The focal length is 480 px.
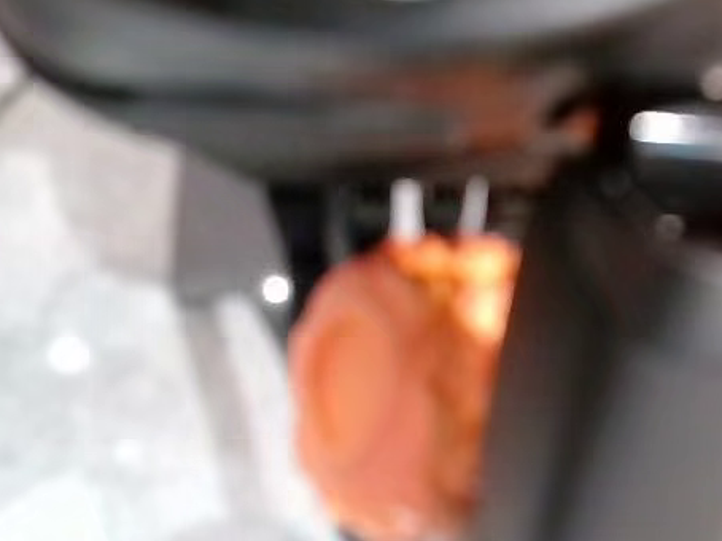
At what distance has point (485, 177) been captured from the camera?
0.255ft

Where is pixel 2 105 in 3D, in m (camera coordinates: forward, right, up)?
(0.182, -0.119, 0.054)

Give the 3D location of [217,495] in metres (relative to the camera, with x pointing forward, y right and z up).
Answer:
(0.162, -0.049, -0.077)

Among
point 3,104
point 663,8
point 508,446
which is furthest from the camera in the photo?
point 3,104

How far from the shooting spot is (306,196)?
0.114m

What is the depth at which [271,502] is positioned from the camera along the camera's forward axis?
0.168 m

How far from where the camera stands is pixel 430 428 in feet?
0.308

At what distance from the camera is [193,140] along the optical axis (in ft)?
0.219

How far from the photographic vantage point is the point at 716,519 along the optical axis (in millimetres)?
49

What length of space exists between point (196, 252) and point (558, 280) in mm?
161

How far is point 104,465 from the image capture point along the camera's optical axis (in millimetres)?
154

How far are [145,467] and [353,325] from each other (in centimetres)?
9.5

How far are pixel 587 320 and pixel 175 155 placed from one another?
18.6 cm

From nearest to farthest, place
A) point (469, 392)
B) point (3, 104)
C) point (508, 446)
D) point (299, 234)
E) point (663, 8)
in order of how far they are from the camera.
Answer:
1. point (663, 8)
2. point (508, 446)
3. point (469, 392)
4. point (299, 234)
5. point (3, 104)

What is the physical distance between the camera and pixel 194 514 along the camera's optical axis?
158mm

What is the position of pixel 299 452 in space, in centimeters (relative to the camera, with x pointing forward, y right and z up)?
(12.1, -1.6, -4.7)

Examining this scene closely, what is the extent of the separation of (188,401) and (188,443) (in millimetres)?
14

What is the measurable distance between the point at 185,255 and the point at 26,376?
0.062 m

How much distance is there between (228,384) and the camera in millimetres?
178

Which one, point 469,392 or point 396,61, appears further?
point 469,392

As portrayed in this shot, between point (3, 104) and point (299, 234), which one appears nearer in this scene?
point (299, 234)

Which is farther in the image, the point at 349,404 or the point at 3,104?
the point at 3,104
